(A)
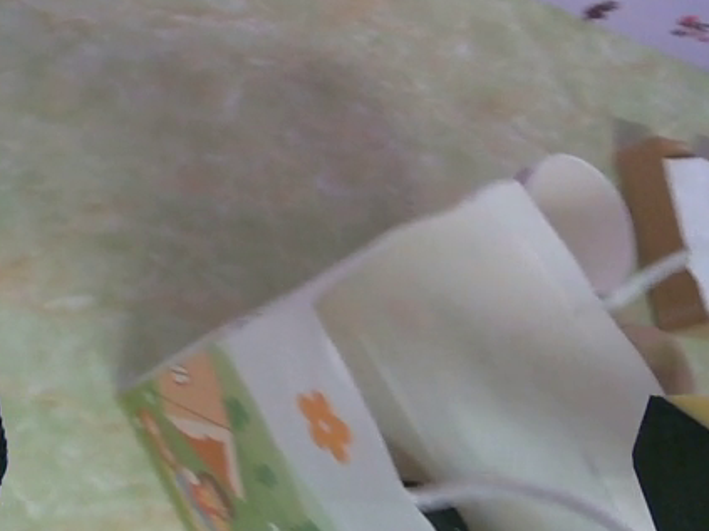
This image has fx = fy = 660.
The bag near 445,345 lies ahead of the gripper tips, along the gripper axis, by eighteen centimetres.
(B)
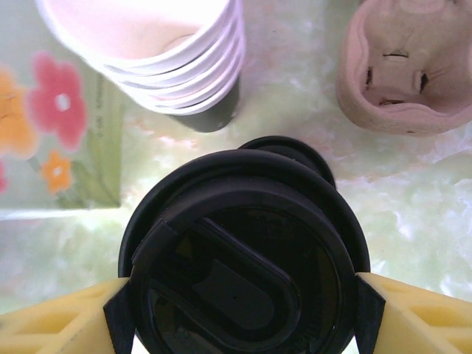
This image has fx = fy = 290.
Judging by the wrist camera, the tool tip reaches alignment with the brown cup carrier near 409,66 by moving up.
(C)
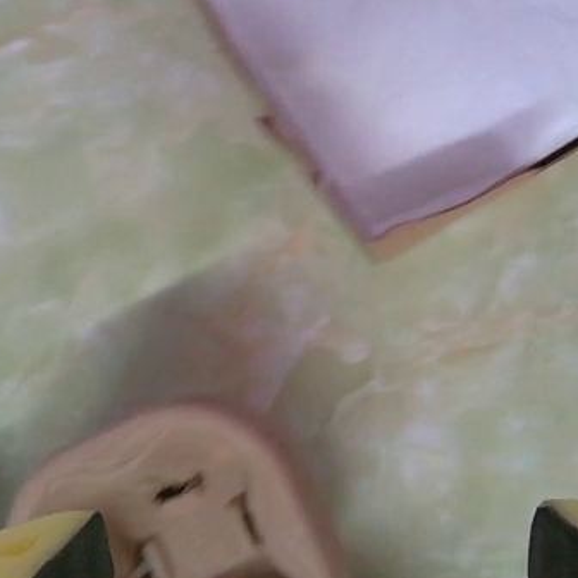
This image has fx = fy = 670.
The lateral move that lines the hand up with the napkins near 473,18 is six centimetres to the right.
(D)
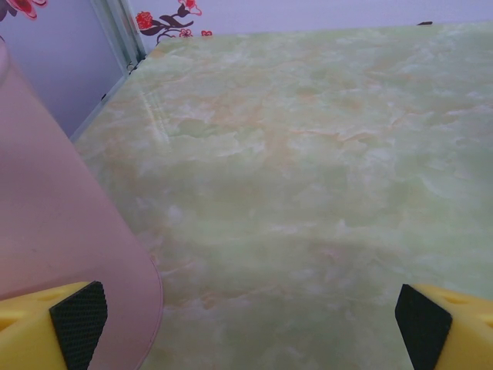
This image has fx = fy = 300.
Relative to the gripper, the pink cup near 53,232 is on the left.
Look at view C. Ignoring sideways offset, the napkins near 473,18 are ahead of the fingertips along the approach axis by twenty centimetres.
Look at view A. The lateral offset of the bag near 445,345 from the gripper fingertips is six centimetres to the right.
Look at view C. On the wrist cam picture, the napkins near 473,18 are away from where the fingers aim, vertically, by five centimetres up.
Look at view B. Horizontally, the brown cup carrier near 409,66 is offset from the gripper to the right.
